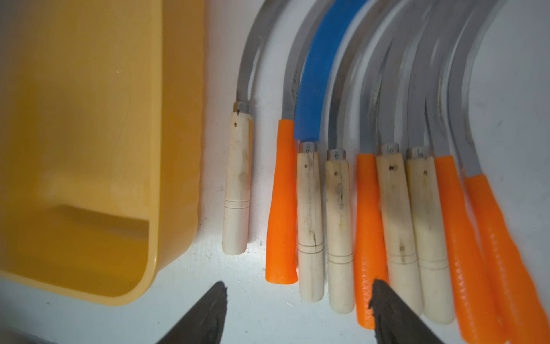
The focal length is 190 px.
Input: Would the orange-handled sickle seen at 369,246 have to move leftward in the picture to reach its centre?
Output: yes
Input: Is the part of the yellow tray seen at 102,80 lost if only the left half of the frame is kept?
Output: no
Input: Is pulling the orange-handled sickle to the left in the photo a way to move it away from the orange handle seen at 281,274?
Output: no
Input: Suppose I mirror this picture across its horizontal axis. Would the yellow tray seen at 102,80 then appear on the left or right?
Output: left
